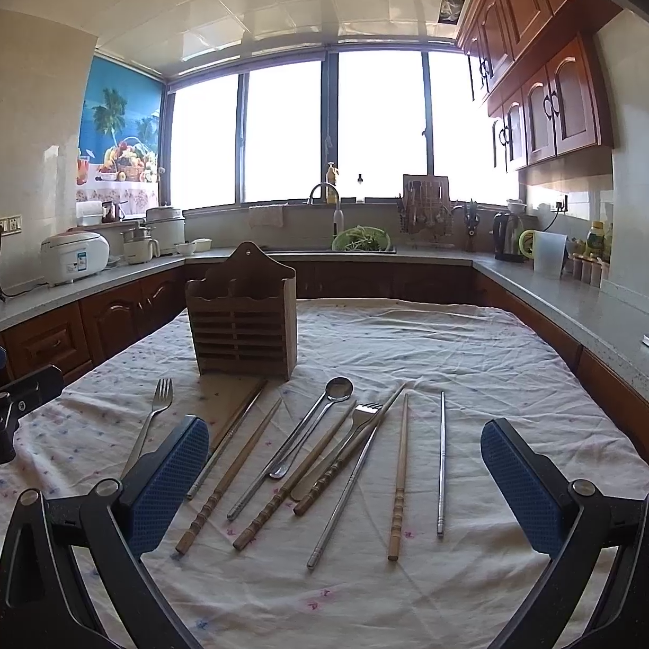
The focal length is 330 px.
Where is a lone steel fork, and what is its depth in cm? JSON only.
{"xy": [150, 421], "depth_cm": 32.2}
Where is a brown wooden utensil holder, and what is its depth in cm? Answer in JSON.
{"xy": [244, 322], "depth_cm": 41.8}
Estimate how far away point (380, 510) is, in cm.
22.7
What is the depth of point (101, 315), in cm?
100.5
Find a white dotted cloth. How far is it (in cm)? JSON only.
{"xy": [442, 342], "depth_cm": 56.6}
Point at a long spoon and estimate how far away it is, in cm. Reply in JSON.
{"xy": [307, 434], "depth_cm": 32.5}
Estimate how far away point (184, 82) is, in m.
1.839
